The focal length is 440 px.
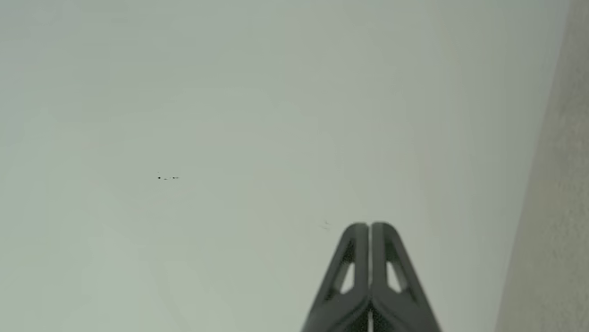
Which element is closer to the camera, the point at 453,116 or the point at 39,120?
the point at 453,116

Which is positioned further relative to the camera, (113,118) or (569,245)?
(113,118)

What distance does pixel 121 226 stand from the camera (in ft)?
2.270

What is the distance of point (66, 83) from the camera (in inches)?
24.73

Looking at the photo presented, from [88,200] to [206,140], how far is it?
0.683ft

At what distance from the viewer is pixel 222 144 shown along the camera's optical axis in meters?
0.624

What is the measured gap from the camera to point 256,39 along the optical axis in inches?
22.48

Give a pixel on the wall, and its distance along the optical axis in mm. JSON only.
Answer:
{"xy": [109, 118], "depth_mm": 634}

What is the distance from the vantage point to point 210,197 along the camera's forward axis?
65.7 centimetres

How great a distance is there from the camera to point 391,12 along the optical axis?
1.746 feet

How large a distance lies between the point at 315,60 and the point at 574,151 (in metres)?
0.359

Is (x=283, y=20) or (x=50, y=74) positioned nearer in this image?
(x=283, y=20)

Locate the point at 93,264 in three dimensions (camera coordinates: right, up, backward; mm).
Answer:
(-312, -156, -728)

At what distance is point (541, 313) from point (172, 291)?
57.7 cm

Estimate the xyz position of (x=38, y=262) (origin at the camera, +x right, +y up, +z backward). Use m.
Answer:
(-0.399, -0.154, -0.742)

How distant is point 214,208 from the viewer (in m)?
0.663

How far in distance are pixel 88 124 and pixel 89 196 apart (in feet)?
0.356

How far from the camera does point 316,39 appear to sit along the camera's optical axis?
1.833 feet
